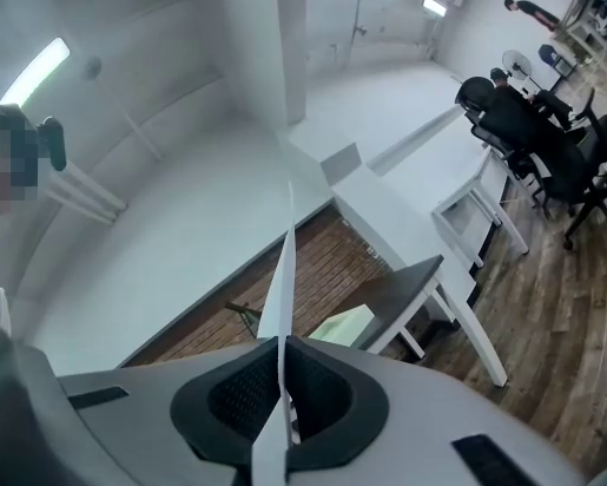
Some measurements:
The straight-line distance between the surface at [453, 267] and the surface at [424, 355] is 0.71 meters.
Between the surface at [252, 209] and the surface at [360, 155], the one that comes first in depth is the surface at [252, 209].
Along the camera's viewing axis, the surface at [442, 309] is 1.07 meters out.
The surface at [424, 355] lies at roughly 1.07 meters from the camera.
